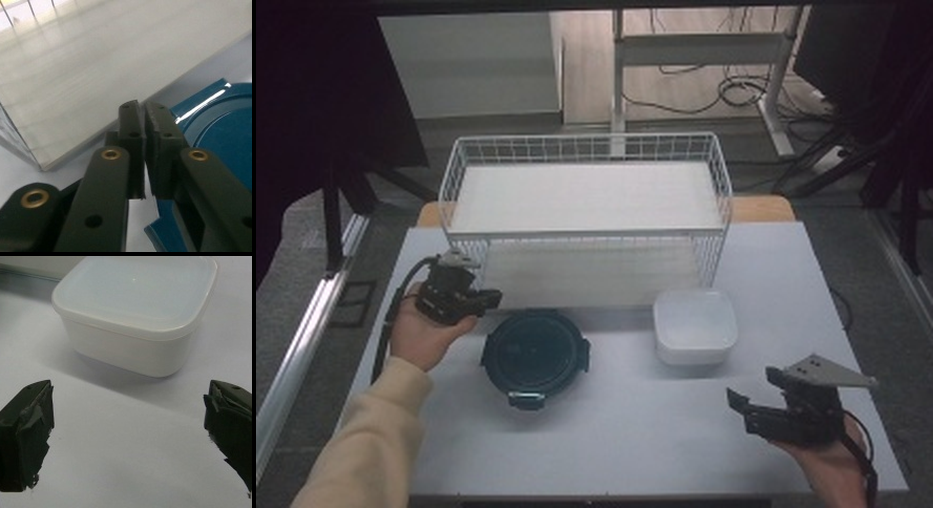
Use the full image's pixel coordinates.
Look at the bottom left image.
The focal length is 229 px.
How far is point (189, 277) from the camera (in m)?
0.18
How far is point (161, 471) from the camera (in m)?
0.16
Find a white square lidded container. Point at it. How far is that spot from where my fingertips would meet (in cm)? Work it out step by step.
Where the fingertips would meet: at (127, 395), depth ≈ 11.2 cm
White square lidded container: at (140, 309), depth ≈ 17.0 cm
Forward = object depth - fingertip depth = 17.0 - 11.2 = 5.8 cm
Right of the fingertips ≈ 1.4 cm
Down from the fingertips ≈ -6.1 cm
Straight-line distance = sqrt(forward^2 + right^2 + down^2) = sqrt(5.8^2 + 1.4^2 + (-6.1)^2) = 8.5 cm
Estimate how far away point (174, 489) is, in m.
0.15
